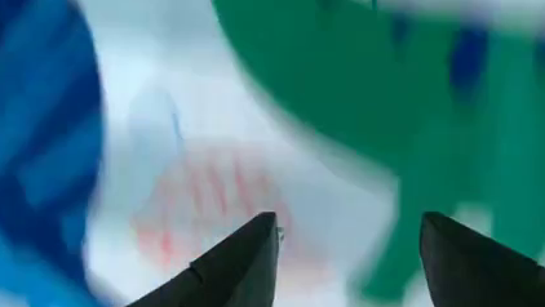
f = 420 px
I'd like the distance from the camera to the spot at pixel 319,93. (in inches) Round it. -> Looking through the camera, the spot at pixel 319,93 is about 8 inches away.
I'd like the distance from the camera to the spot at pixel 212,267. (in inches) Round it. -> Looking through the camera, the spot at pixel 212,267 is about 3 inches away.
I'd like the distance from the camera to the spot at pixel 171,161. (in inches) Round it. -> Looking through the camera, the spot at pixel 171,161 is about 8 inches away.
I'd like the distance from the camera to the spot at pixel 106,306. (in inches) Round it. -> Looking through the camera, the spot at pixel 106,306 is about 9 inches away.
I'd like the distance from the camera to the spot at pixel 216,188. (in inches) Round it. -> Looking through the camera, the spot at pixel 216,188 is about 8 inches away.
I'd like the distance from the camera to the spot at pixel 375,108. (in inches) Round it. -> Looking through the camera, the spot at pixel 375,108 is about 8 inches away.
